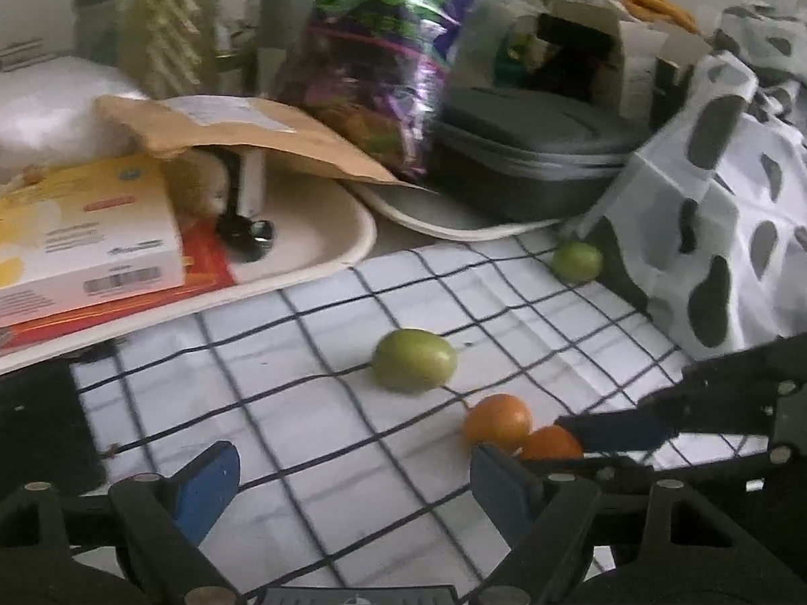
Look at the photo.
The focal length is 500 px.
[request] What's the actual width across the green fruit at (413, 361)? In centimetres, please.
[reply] about 4.0 cm
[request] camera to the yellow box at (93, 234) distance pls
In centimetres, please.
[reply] about 23.3 cm
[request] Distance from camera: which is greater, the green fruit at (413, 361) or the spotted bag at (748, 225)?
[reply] the spotted bag
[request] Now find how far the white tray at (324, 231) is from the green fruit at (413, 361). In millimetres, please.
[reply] about 125 mm
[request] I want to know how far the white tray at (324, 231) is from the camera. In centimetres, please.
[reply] about 31.0 cm
